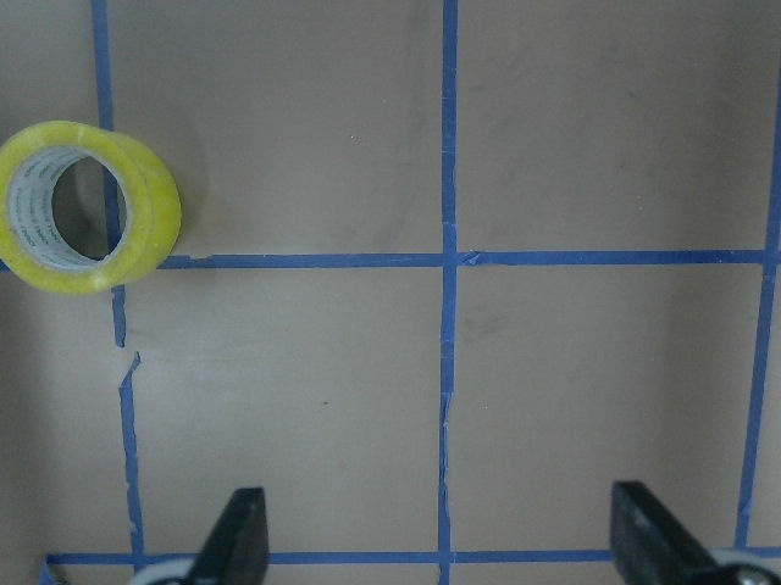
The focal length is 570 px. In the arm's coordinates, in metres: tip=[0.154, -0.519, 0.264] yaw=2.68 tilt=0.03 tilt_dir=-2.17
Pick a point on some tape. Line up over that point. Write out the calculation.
Tape: pixel (37, 155)
Spot straight below the gripper: (408, 339)
Offset right in the image ≈ -0.237 m
Offset up in the image ≈ 0.133 m
Image right, in the arm's axes = (cos(yaw), sin(yaw)) = (cos(2.68), sin(2.68)) = (-0.895, 0.445)
Image up, in the arm's axes = (-sin(yaw), cos(yaw)) = (-0.445, -0.895)
Move = offset right × image right + offset up × image up = -0.237 × (-0.895, 0.445) + 0.133 × (-0.445, -0.895) = (0.153, -0.225) m
Target = tip + move = (0.154, -0.519) + (0.153, -0.225) = (0.307, -0.744) m
Length of the move = √(0.153² + (-0.225)²) = 0.272 m
Lined up already (within 0.02 m)? 0.272 ≥ 0.02, so no
